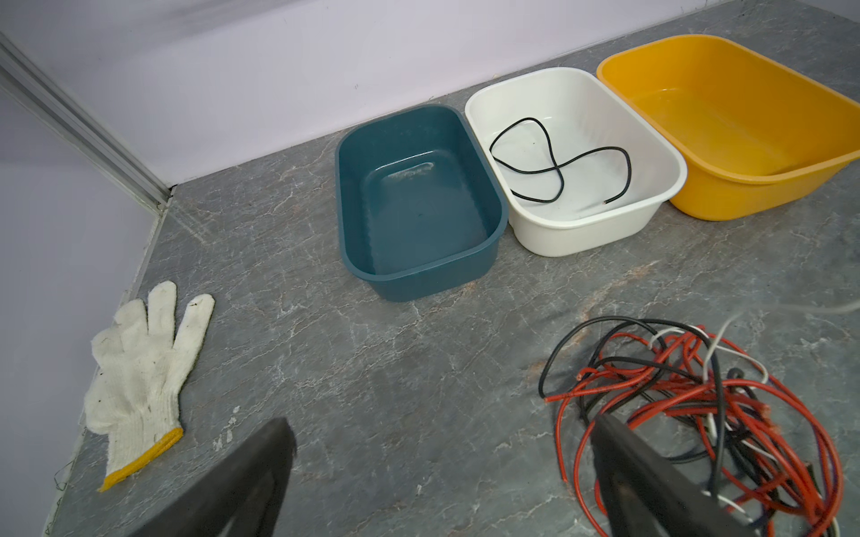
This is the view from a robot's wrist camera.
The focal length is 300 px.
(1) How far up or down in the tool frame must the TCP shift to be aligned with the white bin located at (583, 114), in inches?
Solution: The TCP, moving up or down in the tool frame to center on the white bin located at (583, 114), needs to go 2.9 inches up.
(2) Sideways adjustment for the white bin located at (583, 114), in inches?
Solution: Roughly 7.8 inches right.
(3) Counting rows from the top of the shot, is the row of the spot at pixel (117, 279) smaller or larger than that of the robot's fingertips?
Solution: The row number is smaller for the spot at pixel (117, 279).
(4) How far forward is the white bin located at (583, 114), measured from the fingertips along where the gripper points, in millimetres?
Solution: The white bin located at (583, 114): 369 millimetres.
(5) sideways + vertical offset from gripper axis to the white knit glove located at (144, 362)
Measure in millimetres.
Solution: The gripper should go 315 millimetres left and 150 millimetres down.
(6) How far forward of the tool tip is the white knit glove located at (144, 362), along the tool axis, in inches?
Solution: About 7.6 inches along the axis.
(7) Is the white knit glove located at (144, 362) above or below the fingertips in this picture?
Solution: The white knit glove located at (144, 362) appears above the fingertips in the picture.
